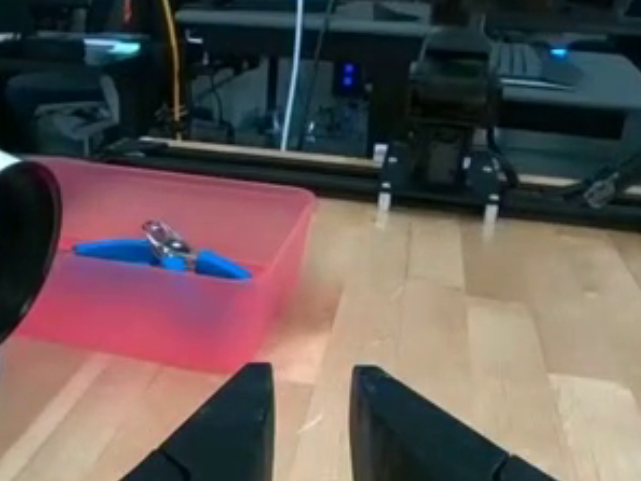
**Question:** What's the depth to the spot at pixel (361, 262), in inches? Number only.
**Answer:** 23.9

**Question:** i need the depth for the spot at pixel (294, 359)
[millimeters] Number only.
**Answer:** 446

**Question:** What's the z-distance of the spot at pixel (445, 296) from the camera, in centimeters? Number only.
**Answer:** 55.5

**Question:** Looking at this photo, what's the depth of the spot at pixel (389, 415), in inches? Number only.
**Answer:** 3.4

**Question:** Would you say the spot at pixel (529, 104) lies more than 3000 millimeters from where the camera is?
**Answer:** no

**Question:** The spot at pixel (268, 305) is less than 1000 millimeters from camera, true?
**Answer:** yes

